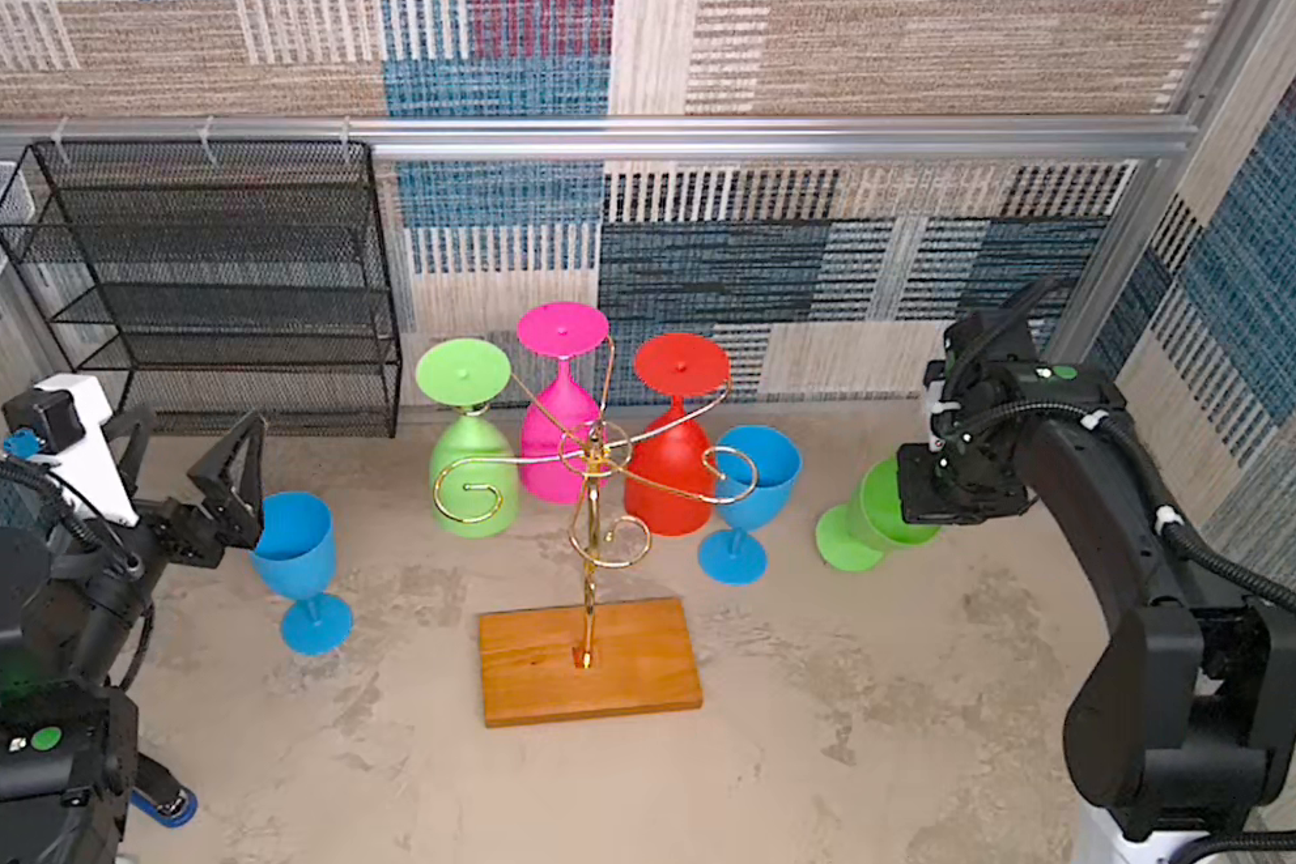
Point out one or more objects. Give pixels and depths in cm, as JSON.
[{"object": "blue stapler", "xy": [158, 792], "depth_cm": 87.5}, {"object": "red wine glass", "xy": [670, 471], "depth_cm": 84.0}, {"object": "pink wine glass", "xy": [564, 441], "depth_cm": 76.8}, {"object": "gold wire glass rack", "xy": [599, 544], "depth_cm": 79.4}, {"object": "wooden rack base", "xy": [569, 660], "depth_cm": 98.9}, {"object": "black mesh shelf", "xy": [186, 276], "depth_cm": 110.5}]
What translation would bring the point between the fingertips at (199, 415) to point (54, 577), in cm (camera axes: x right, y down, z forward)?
-2.0, 10.0, -16.6
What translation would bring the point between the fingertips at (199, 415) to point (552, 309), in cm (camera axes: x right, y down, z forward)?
24.6, -10.4, 15.6
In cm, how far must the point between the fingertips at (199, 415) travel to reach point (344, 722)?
40.1
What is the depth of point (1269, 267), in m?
0.878
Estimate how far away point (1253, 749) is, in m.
0.535
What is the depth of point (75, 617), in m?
0.547
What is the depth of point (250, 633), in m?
1.037
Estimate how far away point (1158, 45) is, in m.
0.922
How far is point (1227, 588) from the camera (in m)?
0.517
